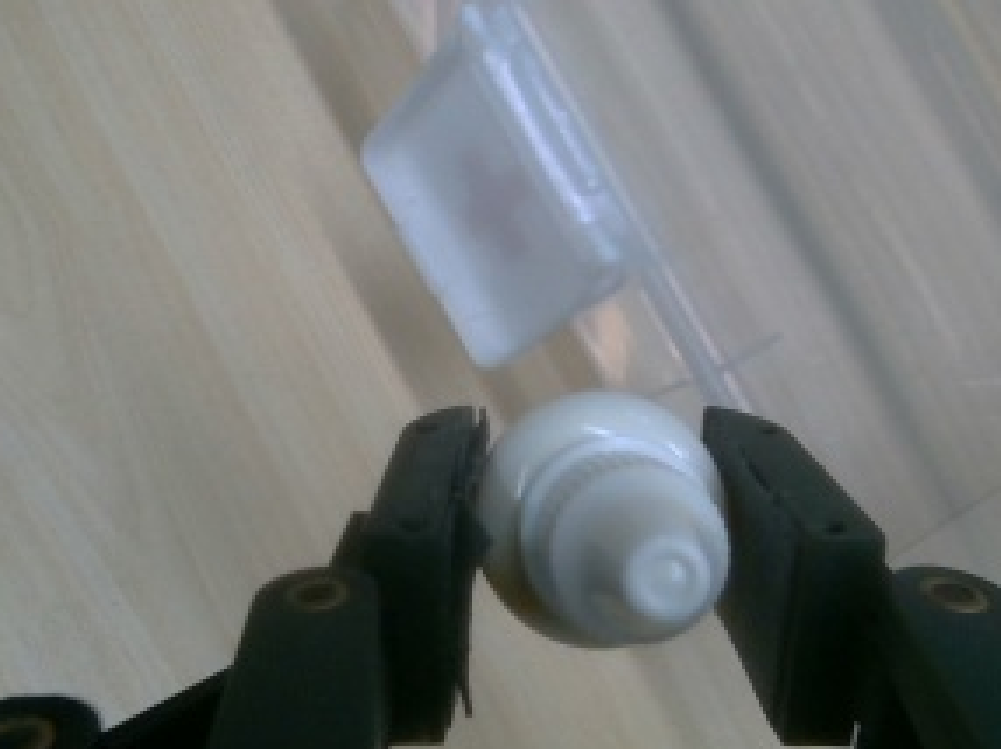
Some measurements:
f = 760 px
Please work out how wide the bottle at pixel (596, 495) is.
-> 0.027 metres
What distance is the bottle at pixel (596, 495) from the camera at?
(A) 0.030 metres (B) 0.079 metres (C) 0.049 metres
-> (B)
